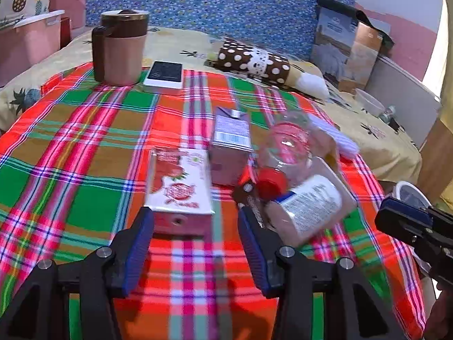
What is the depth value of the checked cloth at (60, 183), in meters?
0.177 m.

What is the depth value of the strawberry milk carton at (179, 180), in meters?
0.169 m.

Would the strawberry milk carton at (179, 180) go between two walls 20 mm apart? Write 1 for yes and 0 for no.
0

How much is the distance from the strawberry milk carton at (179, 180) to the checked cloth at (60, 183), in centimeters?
12.3 cm.

